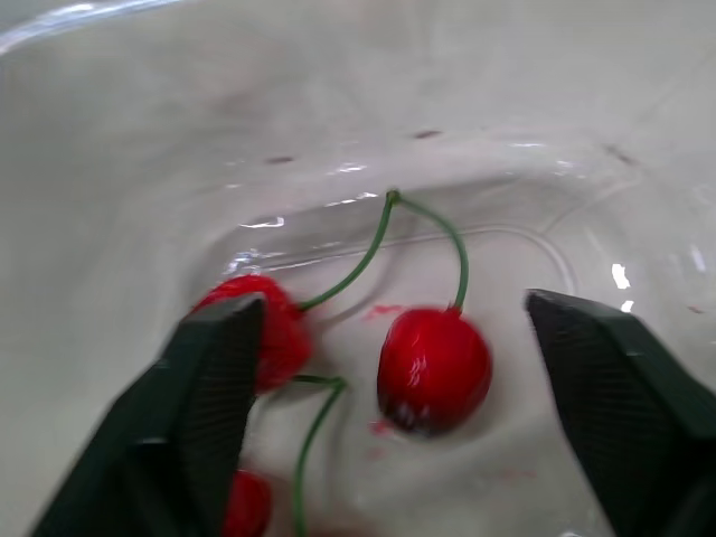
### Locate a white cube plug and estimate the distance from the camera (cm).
Can't see any white cube plug

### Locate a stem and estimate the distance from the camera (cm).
(x=389, y=201), 12.4 centimetres

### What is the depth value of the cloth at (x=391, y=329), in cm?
Not in the image

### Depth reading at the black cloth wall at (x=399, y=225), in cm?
Can't see any black cloth wall

